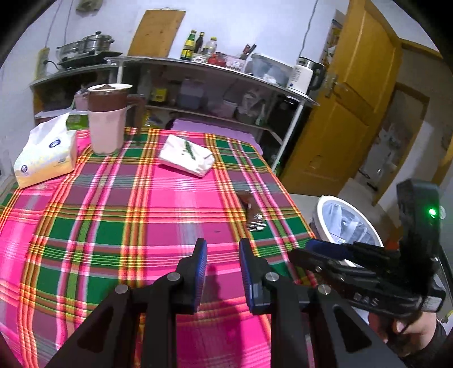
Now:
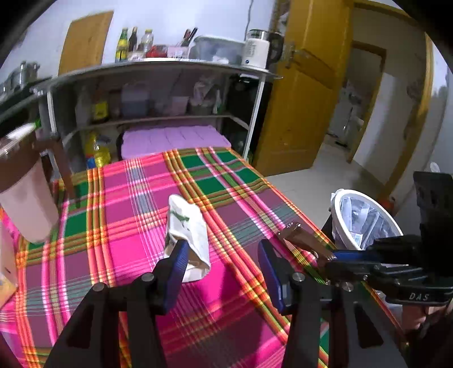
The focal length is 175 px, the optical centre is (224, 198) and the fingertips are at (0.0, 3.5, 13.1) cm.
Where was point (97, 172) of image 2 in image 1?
[156, 131]
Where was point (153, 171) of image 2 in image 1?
[194, 141]
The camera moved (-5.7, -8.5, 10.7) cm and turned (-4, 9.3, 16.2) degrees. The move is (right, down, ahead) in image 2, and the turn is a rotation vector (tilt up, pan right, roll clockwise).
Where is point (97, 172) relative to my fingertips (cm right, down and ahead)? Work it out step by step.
Same point in image 1: (156, 131)
Lens distortion: too large to triangulate
Estimated depth ≈ 23.9 cm
Right of the camera ≈ -21.9 cm
Down from the camera ≈ -4.4 cm
Offset = (right, down, depth) − fingertips = (-21.9, -4.4, 23.9) − (0.0, 3.5, 13.1) = (-21.9, -7.9, 10.8) cm
Would closing now pinch that exact spot? no
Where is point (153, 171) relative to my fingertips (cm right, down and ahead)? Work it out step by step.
Same point in image 1: (194, 141)
Lens distortion: small
Corrected for the turn = (194, 141) rotated by (4, -9.3, -16.2) degrees = (145, 140)
Shift in y = 140 − 171 = -31 px
Pixels from centre = 140 − 198 = -58 px
Depth = (focal length × move down − pixels from centre × move ahead) / shift = (175 × (-8.5) − (-58) × 10.7) / (-31) = (-1487.5 − (-620.6)) / (-31) = -866.9 / (-31) = 28.0 cm
Right of the camera ≈ -12.2 cm
Down from the camera ≈ -4.6 cm
Offset = (right, down, depth) − fingertips = (-12.2, -4.6, 28.0) − (0.0, 3.5, 13.1) = (-12.2, -8.1, 14.9) cm
Would closing now pinch that exact spot? no
